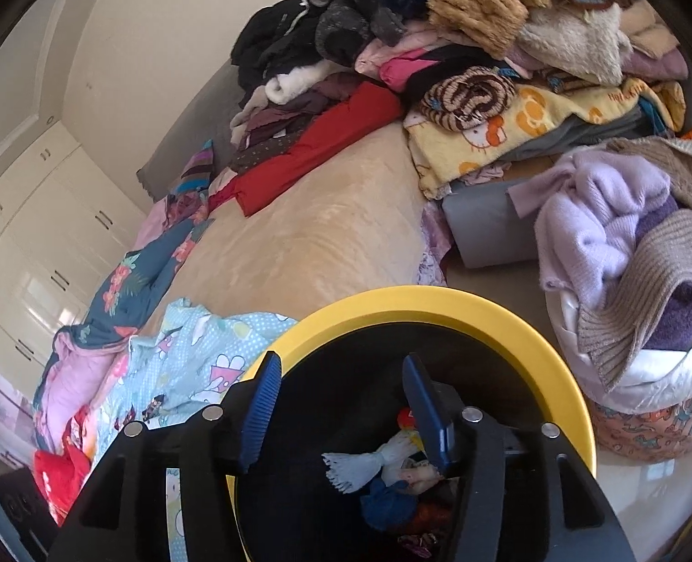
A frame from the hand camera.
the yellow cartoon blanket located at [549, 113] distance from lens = 374 mm
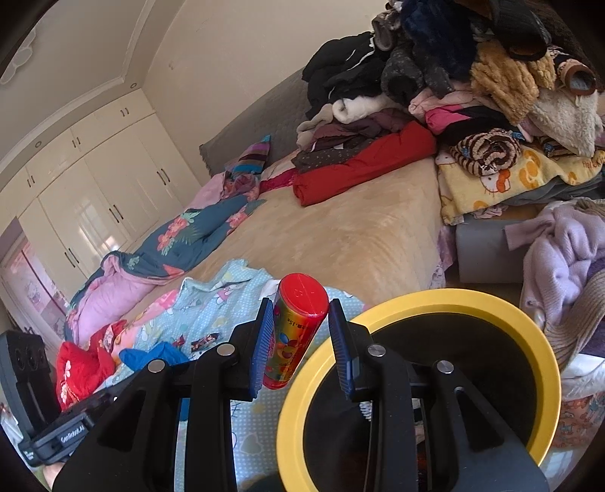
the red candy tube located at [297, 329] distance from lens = 119 mm
